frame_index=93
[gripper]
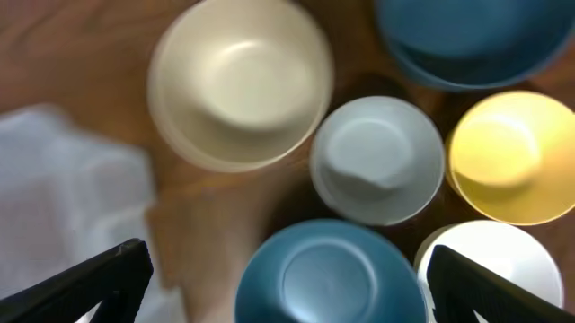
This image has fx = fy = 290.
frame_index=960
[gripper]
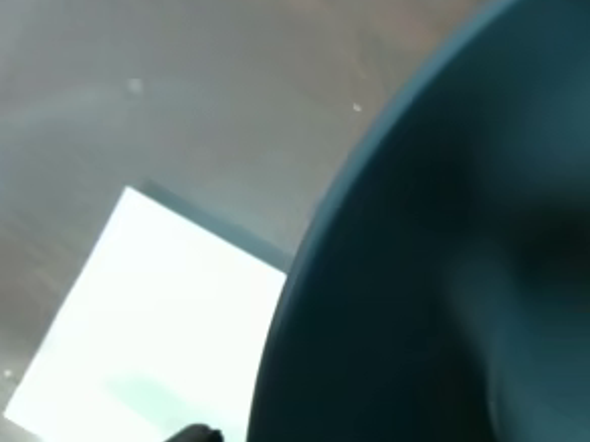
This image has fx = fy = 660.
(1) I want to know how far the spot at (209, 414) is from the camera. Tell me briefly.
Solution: It's roughly 19 centimetres from the lens.
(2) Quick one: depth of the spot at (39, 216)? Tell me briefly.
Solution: 19 centimetres or so.
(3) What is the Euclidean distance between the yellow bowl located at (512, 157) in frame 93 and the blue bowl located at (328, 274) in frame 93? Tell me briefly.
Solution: About 23 centimetres apart.
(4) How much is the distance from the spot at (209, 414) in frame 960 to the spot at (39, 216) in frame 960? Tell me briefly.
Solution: Looks like 7 centimetres.
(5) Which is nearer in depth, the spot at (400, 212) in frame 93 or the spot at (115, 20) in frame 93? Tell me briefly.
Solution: That would be the spot at (400, 212) in frame 93.
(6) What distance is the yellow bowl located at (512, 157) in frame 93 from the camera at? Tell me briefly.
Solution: The depth is 30 centimetres.
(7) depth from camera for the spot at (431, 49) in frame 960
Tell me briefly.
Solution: Estimated at 17 centimetres.
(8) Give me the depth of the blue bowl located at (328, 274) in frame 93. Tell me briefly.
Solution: I'd estimate 31 centimetres.
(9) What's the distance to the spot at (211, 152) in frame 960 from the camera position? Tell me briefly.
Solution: Maybe 19 centimetres.
